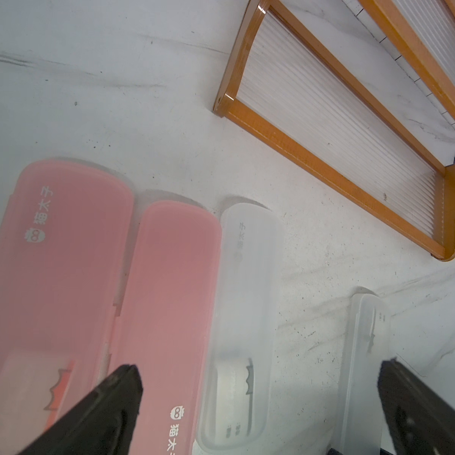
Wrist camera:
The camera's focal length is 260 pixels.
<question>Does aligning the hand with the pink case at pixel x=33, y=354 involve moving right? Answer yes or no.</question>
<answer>no</answer>
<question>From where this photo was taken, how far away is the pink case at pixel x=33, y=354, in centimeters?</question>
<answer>The depth is 17.6 centimetres.</answer>
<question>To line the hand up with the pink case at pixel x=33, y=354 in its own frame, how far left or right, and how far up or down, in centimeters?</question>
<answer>Shift 15.1 centimetres left and 6.4 centimetres down.</answer>
